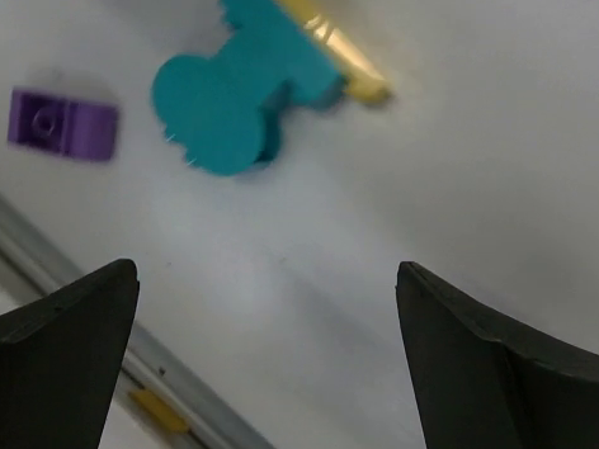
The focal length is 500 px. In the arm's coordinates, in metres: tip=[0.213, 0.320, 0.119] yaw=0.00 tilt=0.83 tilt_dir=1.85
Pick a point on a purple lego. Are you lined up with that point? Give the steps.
Purple lego: pixel (51, 123)
Spot straight below the gripper: (334, 231)
Offset right in the picture ≈ -0.149 m
Offset up in the picture ≈ 0.055 m
Picture right, in the arm's axes = (cos(yaw), sin(yaw)) = (cos(0.00), sin(0.00)) = (1.000, 0.000)
Picture up, in the arm's axes = (-sin(yaw), cos(yaw)) = (0.000, 1.000)
Move = offset right * picture right + offset up * picture up = -0.149 * (1.000, 0.000) + 0.055 * (0.000, 1.000) = (-0.149, 0.055) m
Goal = tip + move = (0.213, 0.320) + (-0.149, 0.055) = (0.064, 0.375) m
Distance to move = sqrt((-0.149)^2 + 0.055^2) = 0.159 m
Lined up (within 0.02 m)? 0.159 >= 0.02, so no
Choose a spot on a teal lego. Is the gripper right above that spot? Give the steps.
Teal lego: pixel (220, 104)
Spot straight below the gripper: (334, 231)
Offset right in the picture ≈ -0.046 m
Offset up in the picture ≈ 0.060 m
Picture right, in the arm's axes = (cos(yaw), sin(yaw)) = (cos(0.00), sin(0.00)) = (1.000, 0.000)
Picture up, in the arm's axes = (-sin(yaw), cos(yaw)) = (0.000, 1.000)
Move = offset right * picture right + offset up * picture up = -0.046 * (1.000, 0.000) + 0.060 * (0.000, 1.000) = (-0.046, 0.060) m
Goal = tip + move = (0.213, 0.320) + (-0.046, 0.060) = (0.167, 0.380) m
Distance to move = sqrt((-0.046)^2 + 0.060^2) = 0.076 m
Lined up (within 0.02 m)? 0.076 >= 0.02, so no
